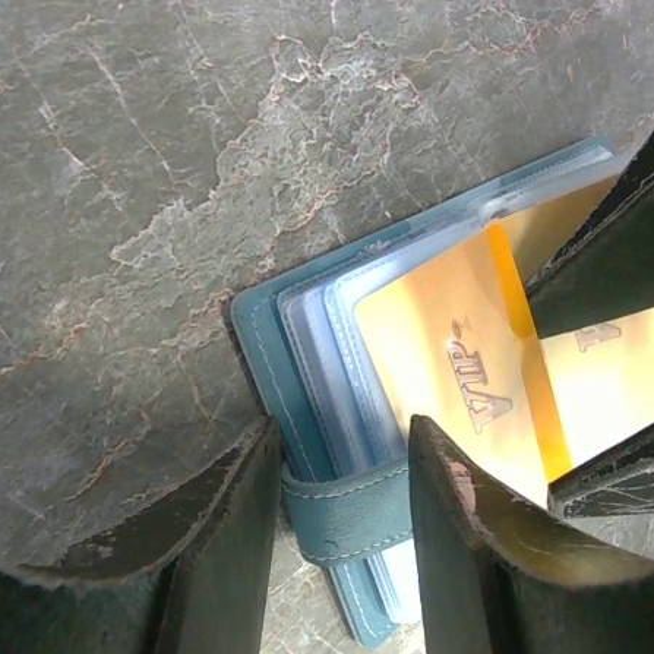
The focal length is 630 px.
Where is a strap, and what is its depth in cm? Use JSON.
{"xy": [348, 512], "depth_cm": 14.8}
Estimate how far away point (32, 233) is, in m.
0.119
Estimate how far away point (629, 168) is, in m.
0.165
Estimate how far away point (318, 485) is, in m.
0.149
